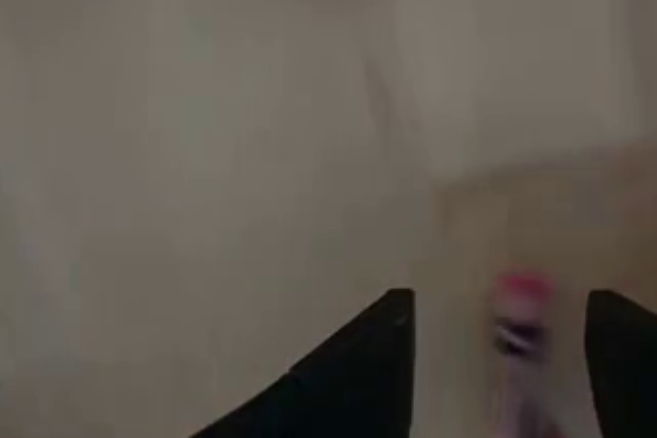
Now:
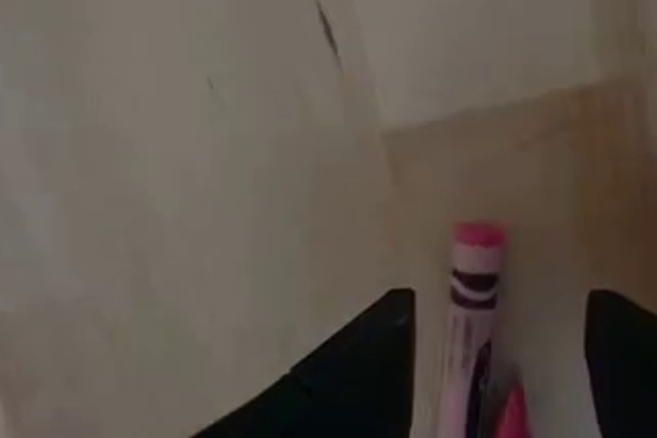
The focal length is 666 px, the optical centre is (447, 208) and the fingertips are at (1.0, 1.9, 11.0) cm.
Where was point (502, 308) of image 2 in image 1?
[548, 360]
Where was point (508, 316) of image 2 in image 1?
[551, 368]
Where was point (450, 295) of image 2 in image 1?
[494, 341]
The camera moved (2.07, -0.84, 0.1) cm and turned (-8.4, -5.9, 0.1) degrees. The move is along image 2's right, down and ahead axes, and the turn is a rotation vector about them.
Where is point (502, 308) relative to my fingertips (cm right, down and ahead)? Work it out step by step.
Same point in image 1: (548, 360)
Lens distortion: small
Without the rotation = (548, 360) rotated by (8.4, 5.9, -0.1) degrees = (617, 262)
Disparity in x = 617 - 502 = 115 px
Pixels from centre = 617 - 447 = 170 px
Depth = (focal length * move right - pixels from centre * move ahead) / disparity = (666 * 2.07 - 170 * 0.1) / 115 = (1378.62 - 17) / 115 = 1361.62 / 115 = 11.8 cm
Right of the camera = (x - centre x) * depth / focal length = (502 - 447) * 11.8 / 666 = 1.0 cm
Down from the camera = (y - centre y) * depth / focal length = (308 - 208) * 11.8 / 666 = 1.8 cm
From the fingertips = (right, down, depth) - fingertips = (1.0, 1.8, 11.8) - (1.0, 1.9, 11.0) = (0.0, -0.1, 0.8) cm
Between the fingers? maybe
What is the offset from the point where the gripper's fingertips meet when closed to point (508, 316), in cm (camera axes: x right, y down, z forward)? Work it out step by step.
Same point in image 1: (551, 368)
Lens distortion: small
Without the rotation = (551, 368) rotated by (8.4, 5.9, -0.1) degrees = (620, 270)
Disparity in x = 620 - 508 = 112 px
Pixels from centre = 620 - 447 = 173 px
Depth = (focal length * move right - pixels from centre * move ahead) / disparity = (666 * 2.07 - 173 * 0.1) / 112 = (1378.62 - 17.3) / 112 = 1361.32 / 112 = 12.2 cm
Right of the camera = (x - centre x) * depth / focal length = (508 - 447) * 12.2 / 666 = 1.1 cm
Down from the camera = (y - centre y) * depth / focal length = (316 - 208) * 12.2 / 666 = 2.0 cm
From the fingertips = (right, down, depth) - fingertips = (1.1, 2.0, 12.2) - (1.0, 1.9, 11.0) = (0.1, 0.1, 1.2) cm
Between the fingers? maybe
